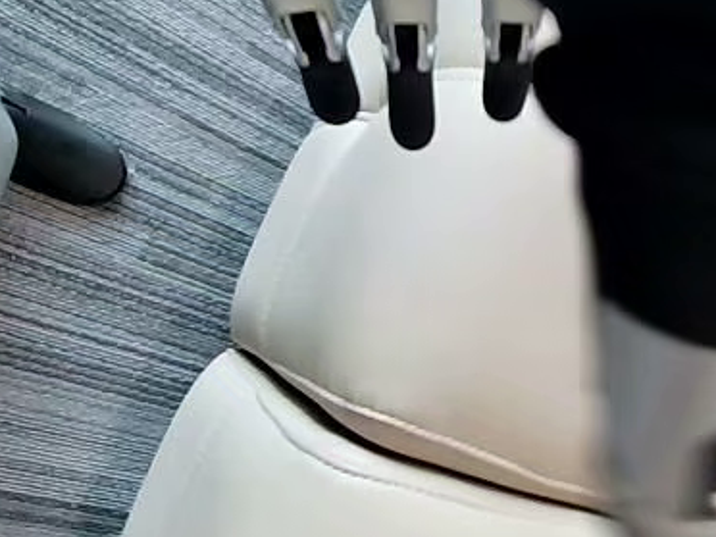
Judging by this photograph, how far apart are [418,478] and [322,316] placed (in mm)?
109

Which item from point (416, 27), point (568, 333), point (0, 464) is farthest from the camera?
point (0, 464)

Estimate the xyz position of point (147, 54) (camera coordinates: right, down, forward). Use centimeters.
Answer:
(-19.9, -20.8, 60.4)

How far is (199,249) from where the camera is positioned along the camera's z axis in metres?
0.631

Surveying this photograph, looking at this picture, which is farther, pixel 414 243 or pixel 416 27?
pixel 414 243

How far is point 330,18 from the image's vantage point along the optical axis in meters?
0.145

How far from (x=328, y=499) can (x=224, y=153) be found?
433 mm

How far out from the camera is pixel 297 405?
1.118 feet

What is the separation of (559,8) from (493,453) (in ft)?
0.775

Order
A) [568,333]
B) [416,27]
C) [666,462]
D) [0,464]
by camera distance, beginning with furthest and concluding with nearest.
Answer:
[0,464], [568,333], [416,27], [666,462]

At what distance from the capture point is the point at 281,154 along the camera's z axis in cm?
65.4

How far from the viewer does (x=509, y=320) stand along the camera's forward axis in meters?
0.264

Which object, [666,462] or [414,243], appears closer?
[666,462]

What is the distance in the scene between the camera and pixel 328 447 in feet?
0.997

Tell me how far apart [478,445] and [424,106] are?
6.34 inches

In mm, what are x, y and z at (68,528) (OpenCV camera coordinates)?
(-252, 231, 599)

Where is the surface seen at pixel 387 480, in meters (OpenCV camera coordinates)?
(0.015, 0.096, 0.276)

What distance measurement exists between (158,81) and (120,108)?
4.4 centimetres

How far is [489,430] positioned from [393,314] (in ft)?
0.242

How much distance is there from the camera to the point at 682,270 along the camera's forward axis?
2.35 inches

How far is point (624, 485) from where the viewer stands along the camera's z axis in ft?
0.281

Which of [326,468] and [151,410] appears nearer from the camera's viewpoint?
[326,468]

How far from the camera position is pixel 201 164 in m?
0.627
